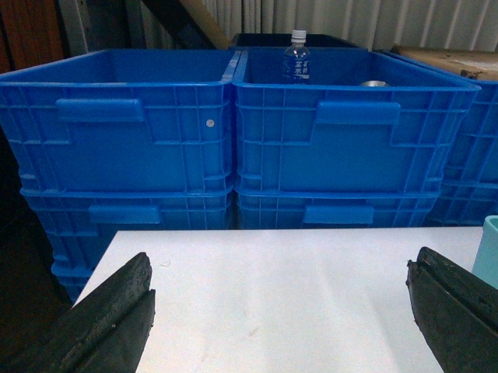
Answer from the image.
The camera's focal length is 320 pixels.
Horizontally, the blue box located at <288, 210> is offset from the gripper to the right.
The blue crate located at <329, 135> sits 34.8cm from the gripper's fingertips.
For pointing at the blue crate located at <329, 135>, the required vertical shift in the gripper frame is down.
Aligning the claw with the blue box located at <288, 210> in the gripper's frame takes 4.3cm right and 19.5cm down.
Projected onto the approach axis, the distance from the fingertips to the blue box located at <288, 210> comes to 32.5cm.
